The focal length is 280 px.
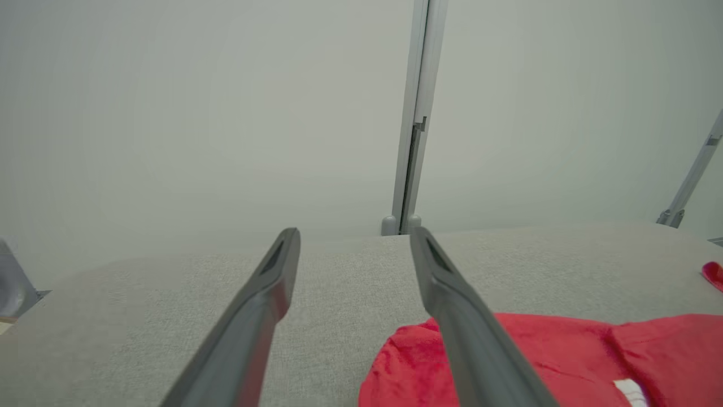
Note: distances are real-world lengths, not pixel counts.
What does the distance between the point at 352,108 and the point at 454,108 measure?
9.83 inches

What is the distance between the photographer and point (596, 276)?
1.141 feet

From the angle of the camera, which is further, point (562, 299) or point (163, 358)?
point (562, 299)

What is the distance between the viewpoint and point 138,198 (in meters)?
0.632

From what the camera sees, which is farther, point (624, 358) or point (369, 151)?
point (369, 151)

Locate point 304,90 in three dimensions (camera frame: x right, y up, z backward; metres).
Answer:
(-0.122, 0.270, -0.595)

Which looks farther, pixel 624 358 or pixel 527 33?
pixel 527 33

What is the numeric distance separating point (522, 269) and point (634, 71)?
771 millimetres

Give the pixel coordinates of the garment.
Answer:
(553, 356)

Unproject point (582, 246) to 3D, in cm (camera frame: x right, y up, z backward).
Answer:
(34.2, -4.8, -42.1)

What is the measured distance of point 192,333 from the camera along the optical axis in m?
0.255

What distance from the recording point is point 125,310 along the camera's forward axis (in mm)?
284

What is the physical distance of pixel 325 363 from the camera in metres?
0.231

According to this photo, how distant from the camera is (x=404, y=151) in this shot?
2.312 feet

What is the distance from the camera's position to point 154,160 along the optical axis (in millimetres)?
601

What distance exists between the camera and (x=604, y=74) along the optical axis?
691 millimetres

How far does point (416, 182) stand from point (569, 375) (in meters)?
0.607

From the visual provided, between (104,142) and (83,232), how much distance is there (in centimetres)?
24.7
